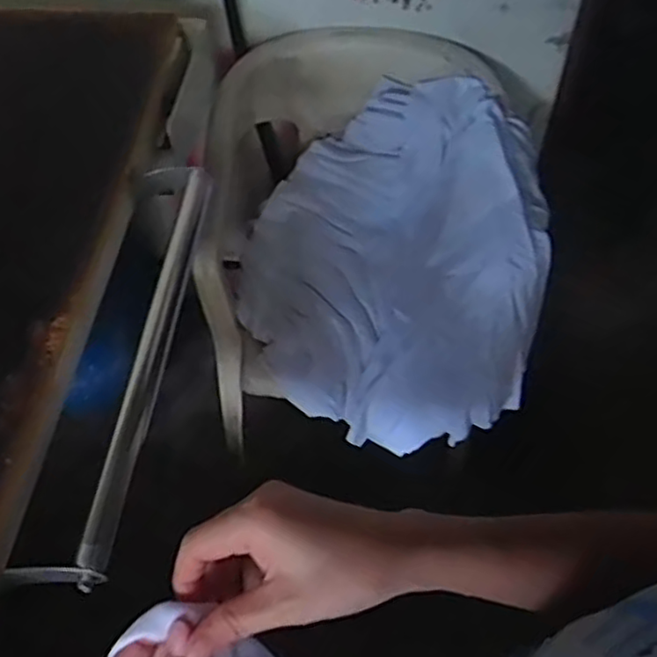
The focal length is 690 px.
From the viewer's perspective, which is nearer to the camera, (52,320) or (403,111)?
(52,320)

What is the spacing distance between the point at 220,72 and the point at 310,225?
1.071 feet

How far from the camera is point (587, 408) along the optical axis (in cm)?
179.7

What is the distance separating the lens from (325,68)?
1253 mm

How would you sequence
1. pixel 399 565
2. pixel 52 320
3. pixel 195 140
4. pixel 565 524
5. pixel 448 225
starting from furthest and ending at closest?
pixel 195 140 → pixel 448 225 → pixel 52 320 → pixel 565 524 → pixel 399 565

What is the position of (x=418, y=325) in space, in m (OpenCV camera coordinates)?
(0.147, -0.004, 1.138)

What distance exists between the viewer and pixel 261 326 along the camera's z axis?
1.232 m

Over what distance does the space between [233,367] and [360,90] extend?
0.557 meters

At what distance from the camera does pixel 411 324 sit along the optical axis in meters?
1.140

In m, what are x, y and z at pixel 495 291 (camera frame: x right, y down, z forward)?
(0.264, -0.058, 1.101)

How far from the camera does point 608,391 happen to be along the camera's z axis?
5.860 ft

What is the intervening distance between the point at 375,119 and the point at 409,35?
0.152 metres

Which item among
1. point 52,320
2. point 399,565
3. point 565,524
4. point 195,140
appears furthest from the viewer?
point 195,140

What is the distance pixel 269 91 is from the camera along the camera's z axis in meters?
1.314

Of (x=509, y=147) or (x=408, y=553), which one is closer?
(x=408, y=553)

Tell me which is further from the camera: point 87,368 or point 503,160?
point 87,368

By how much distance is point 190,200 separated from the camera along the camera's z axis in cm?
84.8

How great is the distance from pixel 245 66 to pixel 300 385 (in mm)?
600

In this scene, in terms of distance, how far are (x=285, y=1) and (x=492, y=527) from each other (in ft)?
3.754

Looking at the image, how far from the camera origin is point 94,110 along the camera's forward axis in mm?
1020

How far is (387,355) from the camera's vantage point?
3.721 ft

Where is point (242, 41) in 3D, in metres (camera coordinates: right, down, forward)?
(-0.159, -0.527, 1.280)

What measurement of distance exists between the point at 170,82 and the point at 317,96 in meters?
0.326
